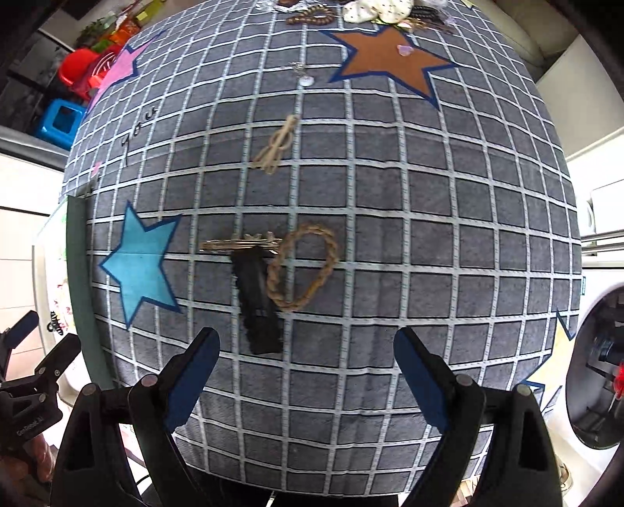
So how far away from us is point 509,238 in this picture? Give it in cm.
Approximately 14.8 centimetres.
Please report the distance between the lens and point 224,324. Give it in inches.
Approximately 7.0 inches.
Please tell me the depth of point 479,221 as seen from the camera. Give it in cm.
Approximately 15.3 centimetres.
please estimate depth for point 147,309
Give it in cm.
Approximately 19.1 centimetres.
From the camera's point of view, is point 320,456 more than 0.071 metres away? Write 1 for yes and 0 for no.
1
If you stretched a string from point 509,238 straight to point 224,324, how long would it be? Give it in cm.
Approximately 24.9 centimetres.
